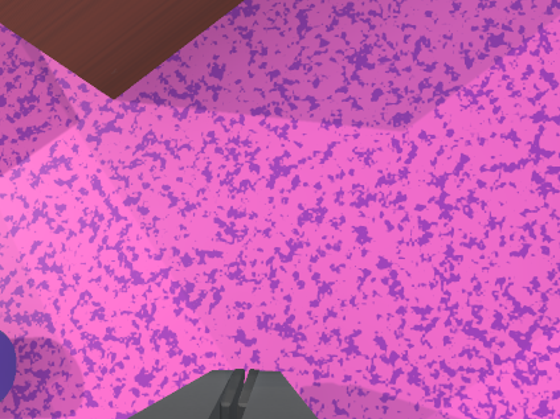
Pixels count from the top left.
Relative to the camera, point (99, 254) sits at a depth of 16.7 centimetres.
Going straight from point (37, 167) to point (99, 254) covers 2.9 centimetres.
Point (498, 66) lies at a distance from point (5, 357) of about 13.4 centimetres.
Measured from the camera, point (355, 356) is 14.9 centimetres away.
